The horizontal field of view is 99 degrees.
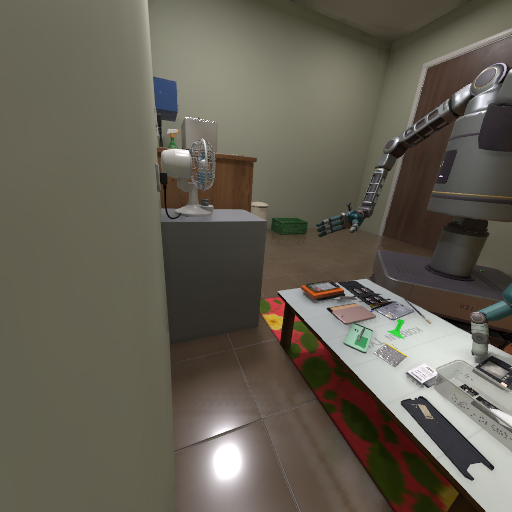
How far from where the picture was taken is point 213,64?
2.25m

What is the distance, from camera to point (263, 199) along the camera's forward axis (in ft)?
9.68

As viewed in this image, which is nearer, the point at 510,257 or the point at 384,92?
the point at 510,257

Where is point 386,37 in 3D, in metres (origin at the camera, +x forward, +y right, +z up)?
(2.771, 1.647, 2.758)

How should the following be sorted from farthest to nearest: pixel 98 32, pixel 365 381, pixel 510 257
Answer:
pixel 510 257 → pixel 365 381 → pixel 98 32

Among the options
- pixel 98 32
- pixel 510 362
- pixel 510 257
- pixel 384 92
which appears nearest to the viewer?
pixel 98 32

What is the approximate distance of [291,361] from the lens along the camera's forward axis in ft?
2.89

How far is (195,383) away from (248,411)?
206mm

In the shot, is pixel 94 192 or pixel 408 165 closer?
pixel 94 192

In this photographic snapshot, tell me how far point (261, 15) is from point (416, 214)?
2.80m

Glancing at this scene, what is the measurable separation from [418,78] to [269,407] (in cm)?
374.4

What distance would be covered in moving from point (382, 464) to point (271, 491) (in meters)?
0.30

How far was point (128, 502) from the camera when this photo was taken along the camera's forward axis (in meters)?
0.08

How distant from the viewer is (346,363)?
1.834 feet

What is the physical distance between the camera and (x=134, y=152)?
6.98 inches

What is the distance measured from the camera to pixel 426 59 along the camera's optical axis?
2.53m

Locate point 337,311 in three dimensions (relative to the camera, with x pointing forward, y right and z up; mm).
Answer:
(763, 283, -193)

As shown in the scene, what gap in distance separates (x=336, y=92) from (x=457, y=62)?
1.19m

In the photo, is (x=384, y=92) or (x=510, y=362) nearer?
(x=510, y=362)

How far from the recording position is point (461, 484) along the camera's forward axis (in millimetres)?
344

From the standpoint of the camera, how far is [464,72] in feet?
7.30

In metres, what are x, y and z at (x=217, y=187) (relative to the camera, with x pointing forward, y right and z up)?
(1.133, -0.199, 0.354)

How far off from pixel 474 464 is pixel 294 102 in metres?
3.20
